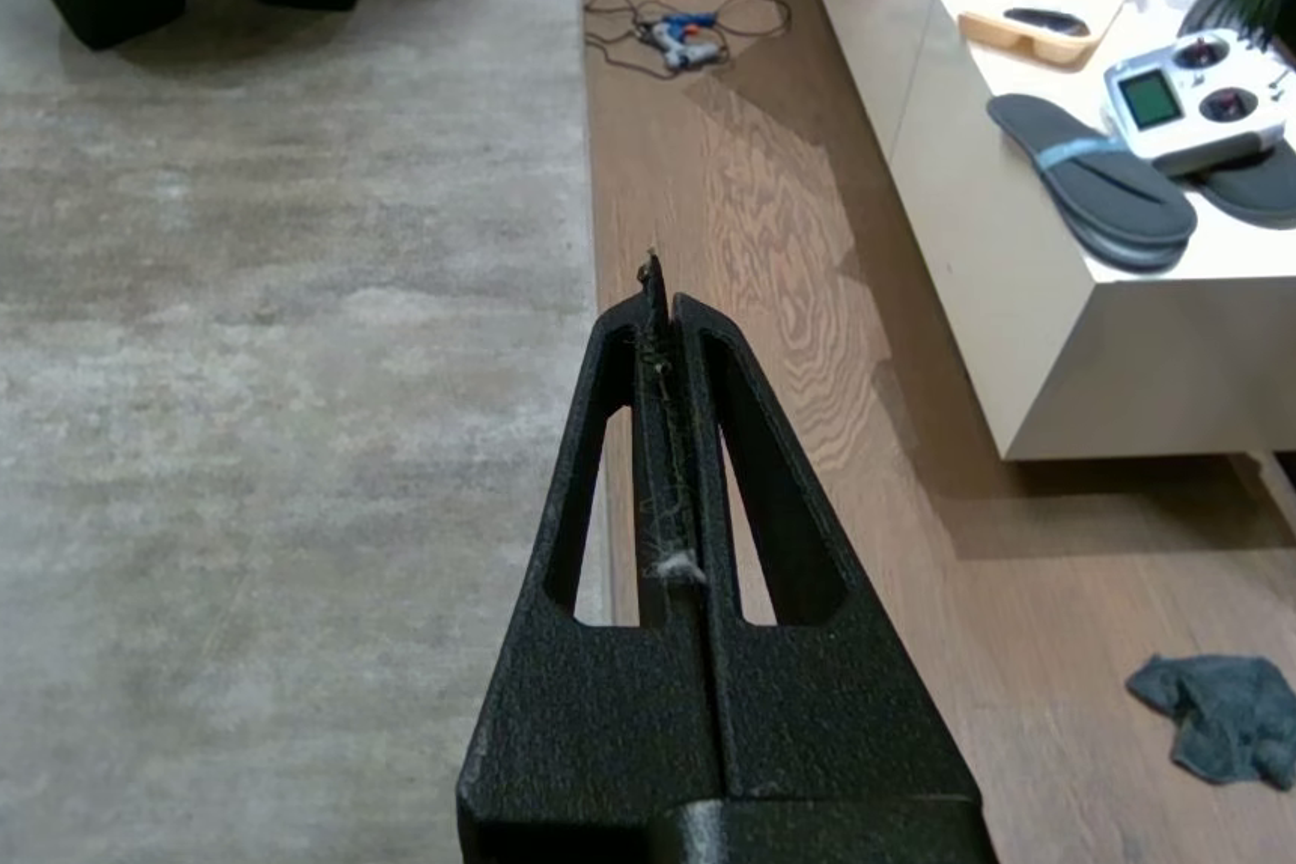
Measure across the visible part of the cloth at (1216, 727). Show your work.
Real span: about 13.4 cm
Edge pixels: (1213, 784), (1222, 655)
Span in the image = sqrt((1222 - 1213)^2 + (784 - 655)^2) = 129 px
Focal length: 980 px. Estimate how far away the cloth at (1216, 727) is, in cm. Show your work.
Depth = focal length * real span / span in the image = 980 * 13.4 / 129 = 101.8 cm
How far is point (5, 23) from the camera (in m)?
1.998
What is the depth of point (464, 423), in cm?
132.2
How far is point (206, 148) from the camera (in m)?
1.720
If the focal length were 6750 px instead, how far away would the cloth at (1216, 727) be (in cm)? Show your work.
Depth = focal length * real span / span in the image = 6750 * 13.4 / 129 = 701.2 cm
